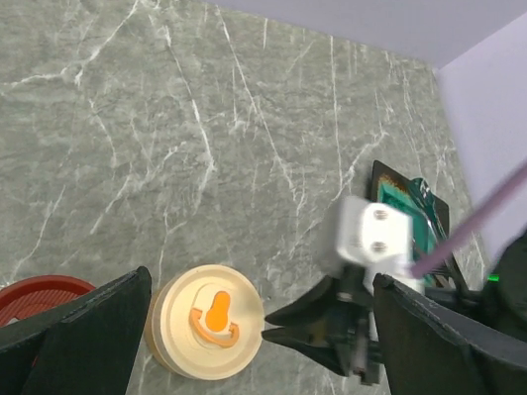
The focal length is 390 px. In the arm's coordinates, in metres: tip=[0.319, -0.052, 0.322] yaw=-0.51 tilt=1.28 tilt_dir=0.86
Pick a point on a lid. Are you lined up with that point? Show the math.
Lid: at (205, 320)
Where the gripper would land if it went straight down: (106, 333)
Error right in the image ~ 0.080 m
Error up in the image ~ 0.014 m
Image right, in the arm's axes = (cos(yaw), sin(yaw)) = (cos(-0.51), sin(-0.51)) = (0.873, -0.488)
Image up, in the arm's axes = (-sin(yaw), cos(yaw)) = (0.488, 0.873)
Move = error right * image right + error up * image up = 0.080 * (0.873, -0.488) + 0.014 * (0.488, 0.873) = (0.077, -0.027) m
New position = tip + move = (0.319, -0.052) + (0.077, -0.027) = (0.396, -0.079) m
Length of the move = sqrt(0.077**2 + (-0.027)**2) = 0.082 m
Lined up (within 0.02 m)? 0.082 >= 0.02, so no
